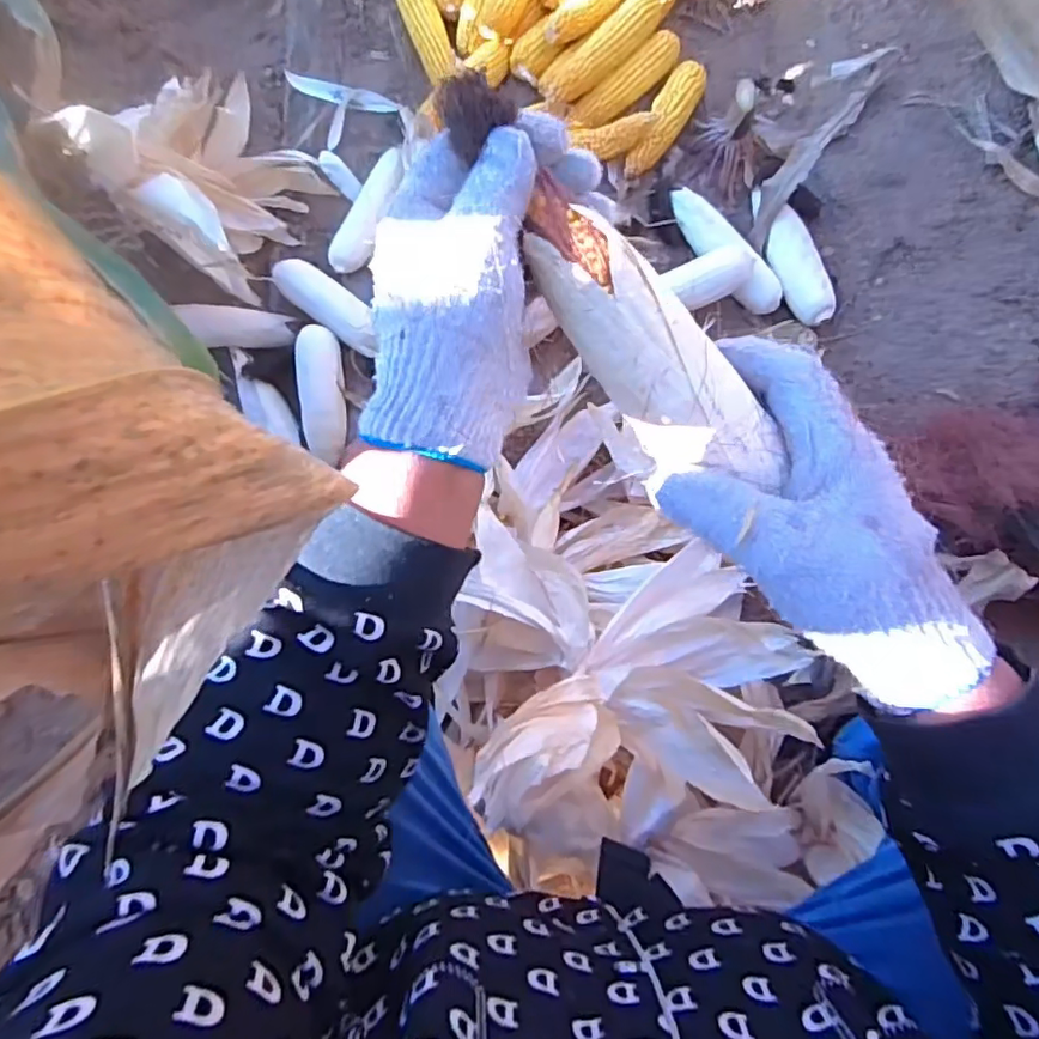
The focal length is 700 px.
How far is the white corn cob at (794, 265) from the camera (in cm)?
91.7
